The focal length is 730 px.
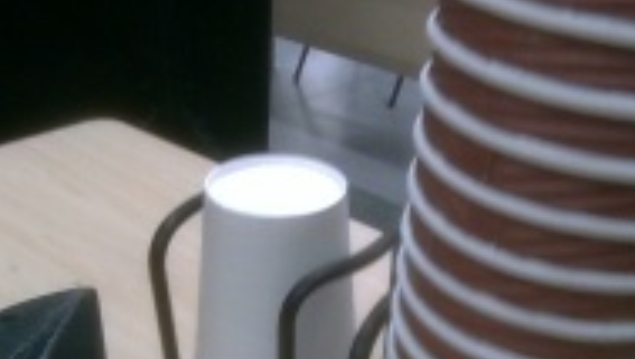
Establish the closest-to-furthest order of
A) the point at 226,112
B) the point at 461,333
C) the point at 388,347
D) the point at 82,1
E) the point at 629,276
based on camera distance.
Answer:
the point at 629,276
the point at 461,333
the point at 388,347
the point at 82,1
the point at 226,112

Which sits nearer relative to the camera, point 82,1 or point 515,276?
point 515,276

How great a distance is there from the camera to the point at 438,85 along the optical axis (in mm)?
174

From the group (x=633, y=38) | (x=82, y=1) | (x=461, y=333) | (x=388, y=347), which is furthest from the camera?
(x=82, y=1)

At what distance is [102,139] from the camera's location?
0.682 meters

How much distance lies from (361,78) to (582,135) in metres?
2.844

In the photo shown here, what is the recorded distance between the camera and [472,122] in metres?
0.161

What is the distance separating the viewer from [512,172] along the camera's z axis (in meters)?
0.158

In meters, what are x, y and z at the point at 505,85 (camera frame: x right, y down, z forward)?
(0.039, -0.019, 0.151)

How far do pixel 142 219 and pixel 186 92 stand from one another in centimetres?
103.5

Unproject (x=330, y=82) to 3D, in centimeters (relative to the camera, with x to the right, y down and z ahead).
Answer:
(6.2, -37.3, 292.0)

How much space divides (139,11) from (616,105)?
1379 millimetres

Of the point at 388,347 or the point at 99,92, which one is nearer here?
the point at 388,347

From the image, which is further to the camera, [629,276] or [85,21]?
[85,21]

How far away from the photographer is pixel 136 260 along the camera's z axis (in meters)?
0.503

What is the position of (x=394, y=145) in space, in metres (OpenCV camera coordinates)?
(0.255, -0.105, 2.375)

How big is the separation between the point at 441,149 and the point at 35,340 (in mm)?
119

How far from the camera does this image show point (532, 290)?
0.545 feet

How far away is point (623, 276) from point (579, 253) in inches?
0.47

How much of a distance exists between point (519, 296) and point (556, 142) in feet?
0.130

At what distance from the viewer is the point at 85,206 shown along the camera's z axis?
569 millimetres

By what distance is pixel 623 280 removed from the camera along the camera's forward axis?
0.519ft

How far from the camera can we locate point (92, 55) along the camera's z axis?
54.08 inches
